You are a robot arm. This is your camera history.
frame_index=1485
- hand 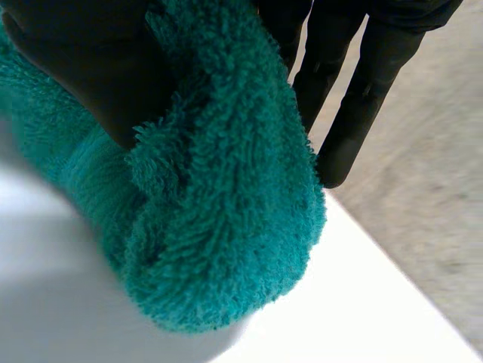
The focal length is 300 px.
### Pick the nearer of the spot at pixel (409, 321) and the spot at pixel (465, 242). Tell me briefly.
The spot at pixel (409, 321) is closer to the camera.

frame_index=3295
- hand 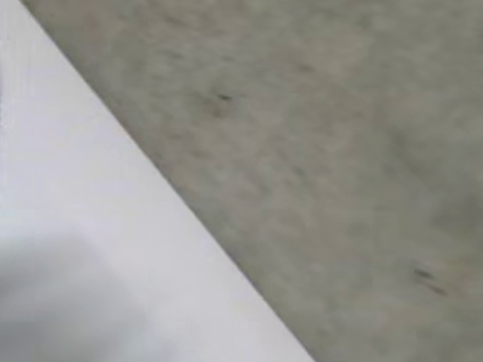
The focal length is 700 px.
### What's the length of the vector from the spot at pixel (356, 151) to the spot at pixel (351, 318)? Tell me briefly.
It's about 0.129 metres.

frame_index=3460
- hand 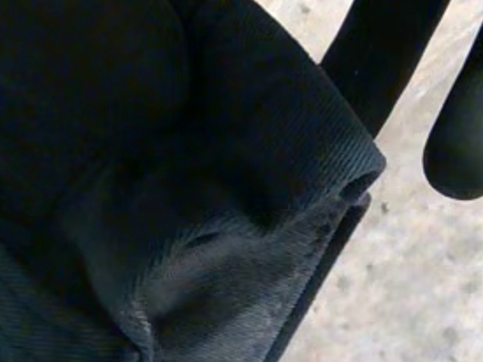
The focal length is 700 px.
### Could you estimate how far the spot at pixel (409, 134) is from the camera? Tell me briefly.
I'd say 0.656 metres.

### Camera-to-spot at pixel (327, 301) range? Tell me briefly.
I'd estimate 0.642 metres.

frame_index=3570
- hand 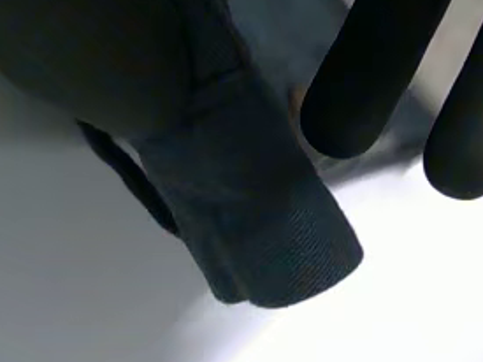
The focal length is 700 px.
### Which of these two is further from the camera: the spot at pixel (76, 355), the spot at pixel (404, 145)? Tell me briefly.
the spot at pixel (404, 145)

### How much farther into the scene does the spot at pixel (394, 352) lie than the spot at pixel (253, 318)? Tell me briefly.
The spot at pixel (394, 352) is 0.058 metres farther back.

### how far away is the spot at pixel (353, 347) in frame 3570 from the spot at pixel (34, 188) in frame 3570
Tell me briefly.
0.150 metres or so.

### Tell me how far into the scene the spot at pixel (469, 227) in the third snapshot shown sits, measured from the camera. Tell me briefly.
It's about 0.627 metres away.

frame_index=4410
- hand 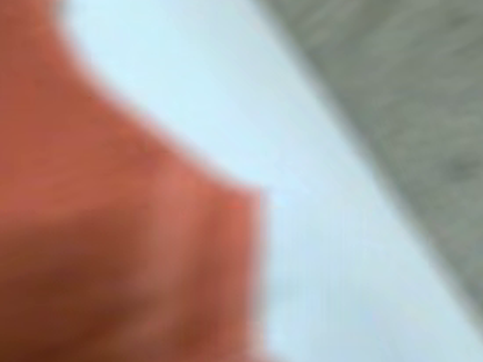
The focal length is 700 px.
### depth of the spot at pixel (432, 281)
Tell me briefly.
About 0.625 metres.

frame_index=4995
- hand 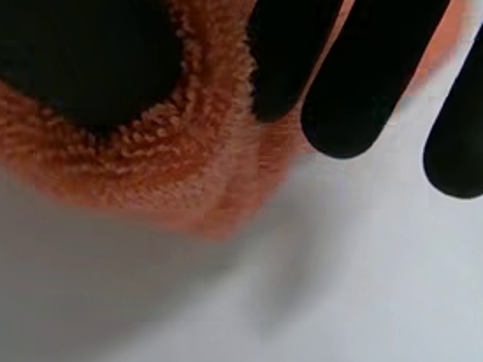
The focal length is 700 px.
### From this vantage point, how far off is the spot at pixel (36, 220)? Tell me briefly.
I'd estimate 0.134 metres.

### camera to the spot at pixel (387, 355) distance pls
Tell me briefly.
The depth is 0.183 metres.

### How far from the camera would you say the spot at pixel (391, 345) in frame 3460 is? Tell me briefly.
Looks like 0.623 metres.

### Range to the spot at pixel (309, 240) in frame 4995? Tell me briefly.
Approximately 0.186 metres.

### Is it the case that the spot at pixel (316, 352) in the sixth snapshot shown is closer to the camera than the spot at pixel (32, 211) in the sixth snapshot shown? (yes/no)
no

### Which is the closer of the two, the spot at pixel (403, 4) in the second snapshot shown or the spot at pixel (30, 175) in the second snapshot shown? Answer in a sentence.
That would be the spot at pixel (30, 175) in the second snapshot shown.

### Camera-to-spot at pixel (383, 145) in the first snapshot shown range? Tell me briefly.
Looks like 0.597 metres.

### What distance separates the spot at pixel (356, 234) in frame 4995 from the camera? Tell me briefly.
I'd say 0.200 metres.

